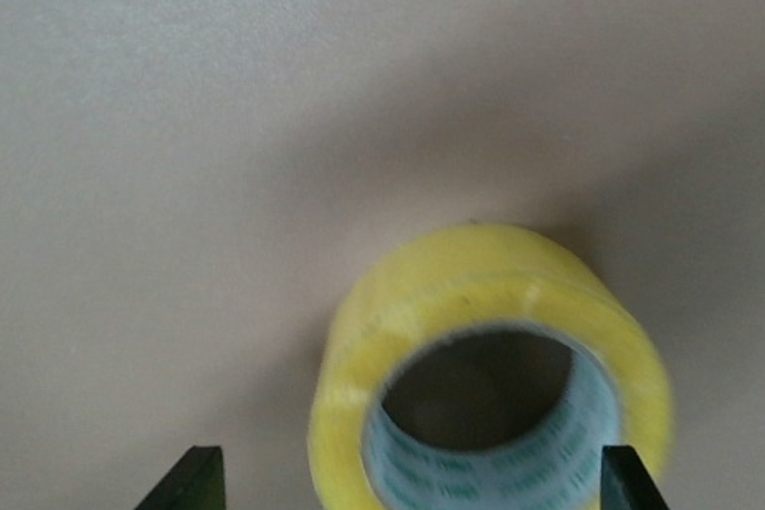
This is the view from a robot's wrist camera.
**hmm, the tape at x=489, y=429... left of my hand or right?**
right

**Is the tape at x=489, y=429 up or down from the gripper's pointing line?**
down

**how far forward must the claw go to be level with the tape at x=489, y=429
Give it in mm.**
79 mm

